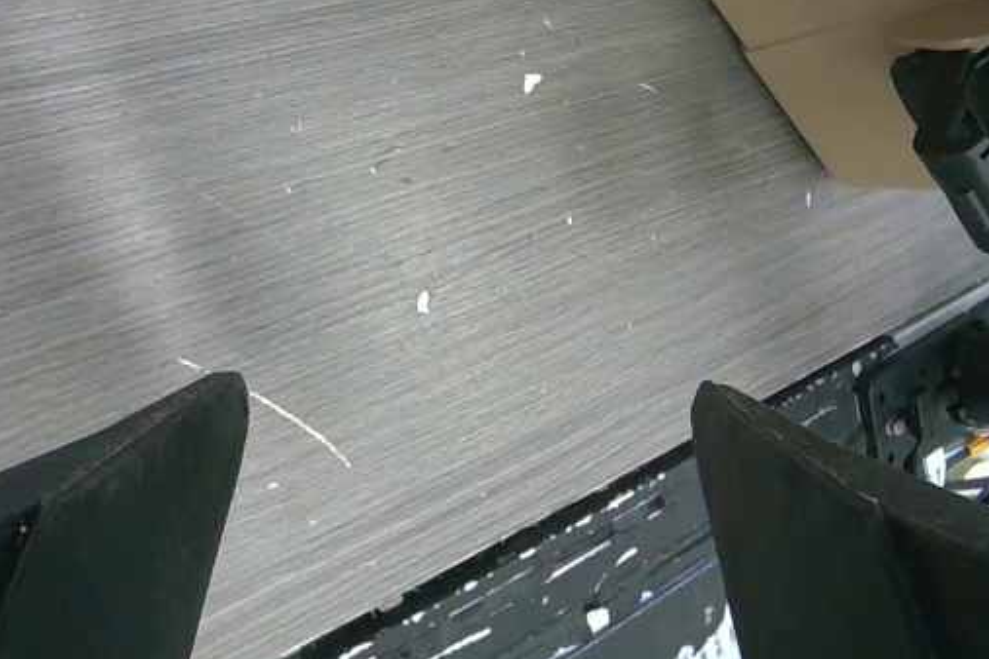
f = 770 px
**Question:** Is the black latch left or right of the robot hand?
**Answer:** Going by the photo, right.

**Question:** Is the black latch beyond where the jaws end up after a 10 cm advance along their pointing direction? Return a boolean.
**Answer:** true

